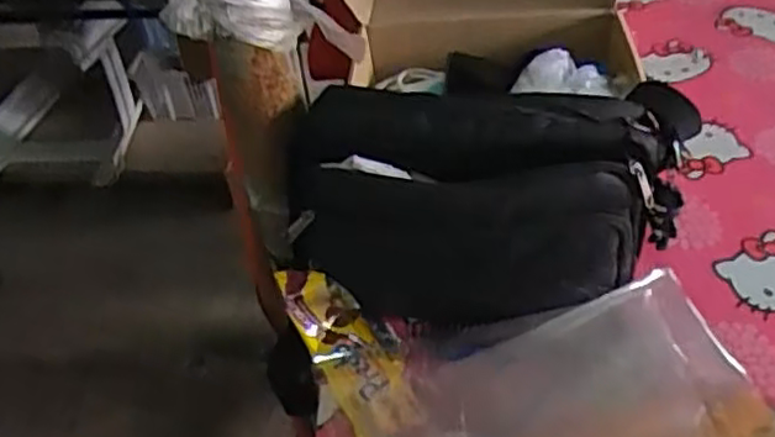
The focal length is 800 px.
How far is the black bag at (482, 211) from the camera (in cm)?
59.6
